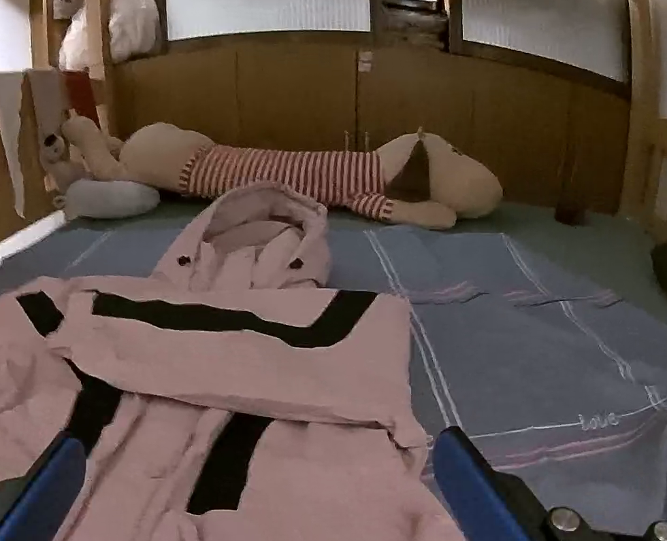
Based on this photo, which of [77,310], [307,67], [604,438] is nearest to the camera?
[604,438]

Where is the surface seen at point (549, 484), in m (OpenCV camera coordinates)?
(0.211, 0.188, 0.316)

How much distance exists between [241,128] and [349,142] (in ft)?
1.140

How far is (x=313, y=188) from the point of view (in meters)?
1.047

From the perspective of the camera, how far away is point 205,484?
27.8 centimetres

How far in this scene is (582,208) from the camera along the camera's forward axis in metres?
1.224

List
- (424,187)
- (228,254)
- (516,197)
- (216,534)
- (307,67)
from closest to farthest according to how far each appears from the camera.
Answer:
(216,534)
(228,254)
(424,187)
(307,67)
(516,197)

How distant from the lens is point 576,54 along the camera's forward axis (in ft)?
3.840

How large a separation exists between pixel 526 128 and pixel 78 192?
1.394 metres

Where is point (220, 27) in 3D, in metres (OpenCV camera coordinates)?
(-0.344, -0.840, 1.220)

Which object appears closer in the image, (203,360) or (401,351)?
(203,360)

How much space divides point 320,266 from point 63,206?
0.801 meters

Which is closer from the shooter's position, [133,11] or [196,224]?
[196,224]

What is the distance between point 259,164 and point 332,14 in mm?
632

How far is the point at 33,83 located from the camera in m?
0.805

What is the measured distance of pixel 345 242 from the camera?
34.43 inches

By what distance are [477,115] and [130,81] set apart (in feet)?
3.795

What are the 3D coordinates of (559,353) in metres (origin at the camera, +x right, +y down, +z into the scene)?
(0.321, 0.105, 0.519)

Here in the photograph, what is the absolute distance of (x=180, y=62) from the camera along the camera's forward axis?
1199 mm

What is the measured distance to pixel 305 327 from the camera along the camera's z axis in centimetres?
46.2

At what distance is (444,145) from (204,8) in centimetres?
91.8

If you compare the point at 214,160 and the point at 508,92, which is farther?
the point at 508,92

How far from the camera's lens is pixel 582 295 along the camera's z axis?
68.7 cm
